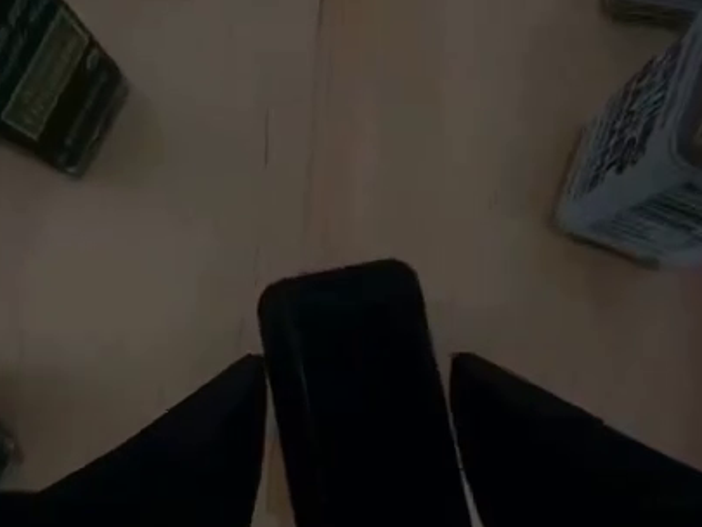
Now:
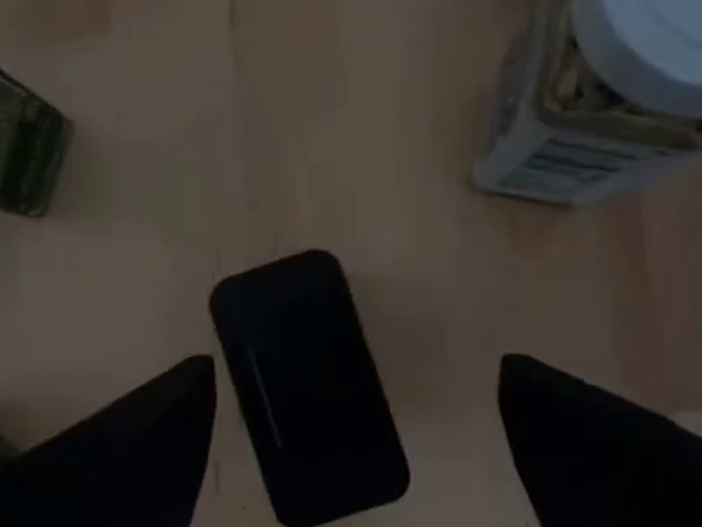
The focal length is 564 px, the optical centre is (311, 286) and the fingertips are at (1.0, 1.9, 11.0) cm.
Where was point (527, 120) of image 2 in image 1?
[665, 156]
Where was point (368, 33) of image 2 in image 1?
[467, 45]
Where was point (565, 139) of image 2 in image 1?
out of view
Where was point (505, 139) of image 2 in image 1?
[618, 177]
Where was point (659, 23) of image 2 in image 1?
out of view
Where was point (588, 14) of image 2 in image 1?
out of view
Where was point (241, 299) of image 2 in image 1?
[299, 301]
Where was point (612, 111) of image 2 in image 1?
out of view
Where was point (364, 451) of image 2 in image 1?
[423, 507]
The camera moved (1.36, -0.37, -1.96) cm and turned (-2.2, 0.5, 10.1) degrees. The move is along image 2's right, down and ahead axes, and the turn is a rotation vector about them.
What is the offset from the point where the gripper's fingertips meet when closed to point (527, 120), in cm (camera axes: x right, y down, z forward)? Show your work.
In image 1: (665, 156)
Lens distortion: small
Without the rotation = (665, 156) rotated by (2.2, -0.5, -10.1) degrees = (632, 74)
Disparity in x = 632 − 527 = 105 px
Pixels from centre = 632 − 311 = 321 px
Depth = (focal length × move right − pixels from centre × move ahead) ÷ disparity = (564 × 1.36 − 321 × (-1.96)) ÷ 105 = (767.04 − (-629.16)) ÷ 105 = 1396.2 ÷ 105 = 13.3 cm
Right of the camera = (x − centre x) × depth ÷ focal length = (527 − 311) × 13.3 ÷ 564 = 5.1 cm
Down from the camera = (y − centre y) × depth ÷ focal length = (120 − 286) × 13.3 ÷ 564 = -3.9 cm
From the fingertips = (right, down, depth) − fingertips = (5.1, -3.9, 13.3) − (1.0, 1.9, 11.0) = (4.1, -5.8, 2.3) cm
Between the fingers? no
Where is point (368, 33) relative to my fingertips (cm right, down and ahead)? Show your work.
In image 1: (467, 45)
Lens distortion: small
Without the rotation = (467, 45) rotated by (2.2, -0.5, -10.1) degrees = (417, -4)
Disparity in x = 417 − 368 = 49 px
Pixels from centre = 417 − 311 = 106 px
Depth = (focal length × move right − pixels from centre × move ahead) ÷ disparity = (564 × 1.36 − 106 × (-1.96)) ÷ 49 = (767.04 − (-207.76)) ÷ 49 = 974.8 ÷ 49 = 19.9 cm
Right of the camera = (x − centre x) × depth ÷ focal length = (368 − 311) × 19.9 ÷ 564 = 2.0 cm
Down from the camera = (y − centre y) × depth ÷ focal length = (33 − 286) × 19.9 ÷ 564 = -8.9 cm
From the fingertips = (right, down, depth) − fingertips = (2.0, -8.9, 19.9) − (1.0, 1.9, 11.0) = (1.0, -10.8, 8.9) cm
Between the fingers? no
